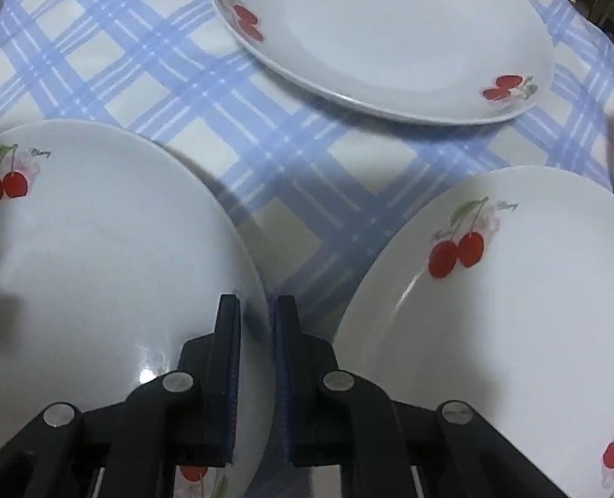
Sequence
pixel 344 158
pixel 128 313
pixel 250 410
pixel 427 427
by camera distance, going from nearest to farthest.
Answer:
1. pixel 427 427
2. pixel 250 410
3. pixel 128 313
4. pixel 344 158

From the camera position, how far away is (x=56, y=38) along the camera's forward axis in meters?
0.17

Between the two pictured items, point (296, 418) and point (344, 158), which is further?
point (344, 158)

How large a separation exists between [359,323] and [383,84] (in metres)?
0.11

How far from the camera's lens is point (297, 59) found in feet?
0.55

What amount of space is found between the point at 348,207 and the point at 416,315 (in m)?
0.05

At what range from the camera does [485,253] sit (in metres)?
0.15

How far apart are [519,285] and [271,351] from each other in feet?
0.36

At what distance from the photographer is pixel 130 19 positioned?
0.574 feet

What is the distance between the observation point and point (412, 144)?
16.2 centimetres

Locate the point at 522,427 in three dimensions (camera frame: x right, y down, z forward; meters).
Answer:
(0.094, 0.078, 0.134)

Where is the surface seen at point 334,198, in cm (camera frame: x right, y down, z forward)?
(1.1, -2.0, 15.4)

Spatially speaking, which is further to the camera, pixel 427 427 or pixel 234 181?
pixel 234 181

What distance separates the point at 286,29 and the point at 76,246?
147mm

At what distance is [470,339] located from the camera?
0.14 m

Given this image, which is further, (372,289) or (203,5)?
(203,5)

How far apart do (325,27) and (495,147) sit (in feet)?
0.35

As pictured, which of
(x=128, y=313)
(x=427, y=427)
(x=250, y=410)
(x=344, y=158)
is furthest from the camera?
(x=344, y=158)

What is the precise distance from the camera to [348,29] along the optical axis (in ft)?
0.58

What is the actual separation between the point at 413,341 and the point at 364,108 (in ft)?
0.30

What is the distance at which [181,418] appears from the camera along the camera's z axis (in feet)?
0.24

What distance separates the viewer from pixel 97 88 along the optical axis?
0.543 ft

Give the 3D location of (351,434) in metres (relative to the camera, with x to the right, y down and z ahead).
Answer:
(0.010, 0.037, 0.070)
